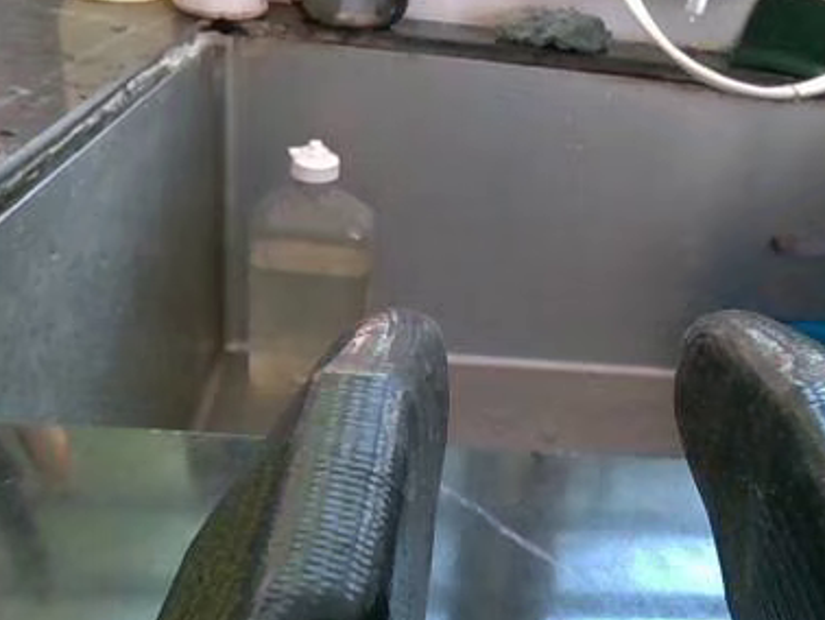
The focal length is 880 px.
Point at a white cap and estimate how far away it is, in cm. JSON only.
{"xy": [313, 164], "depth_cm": 50.8}
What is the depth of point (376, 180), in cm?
56.4
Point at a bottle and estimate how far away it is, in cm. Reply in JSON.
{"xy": [313, 232], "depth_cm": 52.6}
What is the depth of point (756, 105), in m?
0.565
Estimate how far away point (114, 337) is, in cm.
35.5
